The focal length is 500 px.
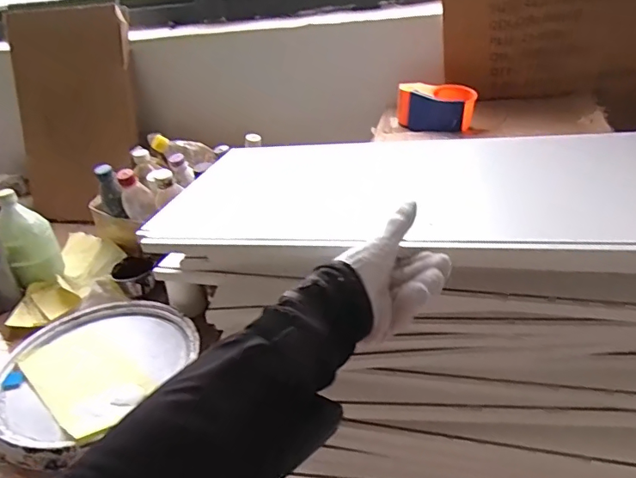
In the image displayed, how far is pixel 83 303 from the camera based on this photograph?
32.34 inches

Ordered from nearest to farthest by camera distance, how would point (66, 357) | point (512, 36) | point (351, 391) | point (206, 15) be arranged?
point (351, 391)
point (66, 357)
point (512, 36)
point (206, 15)

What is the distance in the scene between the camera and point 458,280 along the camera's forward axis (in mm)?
515

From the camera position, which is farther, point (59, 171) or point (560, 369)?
point (59, 171)

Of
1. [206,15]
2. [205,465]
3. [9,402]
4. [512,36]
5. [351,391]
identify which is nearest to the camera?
[205,465]

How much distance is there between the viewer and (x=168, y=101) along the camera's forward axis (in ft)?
3.644

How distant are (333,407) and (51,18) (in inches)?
38.23

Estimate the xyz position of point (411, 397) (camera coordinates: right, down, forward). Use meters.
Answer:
(0.098, 0.166, 0.527)

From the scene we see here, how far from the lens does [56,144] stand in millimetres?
1057

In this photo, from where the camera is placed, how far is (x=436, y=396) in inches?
20.89

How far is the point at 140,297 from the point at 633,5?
944 mm

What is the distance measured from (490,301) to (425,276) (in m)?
0.141

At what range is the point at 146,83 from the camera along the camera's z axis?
3.461ft

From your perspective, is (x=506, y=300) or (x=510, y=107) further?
(x=510, y=107)

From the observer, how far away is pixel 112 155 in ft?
3.678

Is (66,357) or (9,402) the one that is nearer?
(9,402)

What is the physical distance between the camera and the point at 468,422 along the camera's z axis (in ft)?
1.747

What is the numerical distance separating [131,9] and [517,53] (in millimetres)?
747

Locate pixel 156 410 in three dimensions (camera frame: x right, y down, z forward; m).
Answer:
(-0.091, 0.097, 0.286)

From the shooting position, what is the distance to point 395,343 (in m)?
0.518

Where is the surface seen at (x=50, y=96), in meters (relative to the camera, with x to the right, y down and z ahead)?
(-0.525, -0.279, 0.988)

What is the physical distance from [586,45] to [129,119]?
893 millimetres

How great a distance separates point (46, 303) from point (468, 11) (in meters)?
0.889
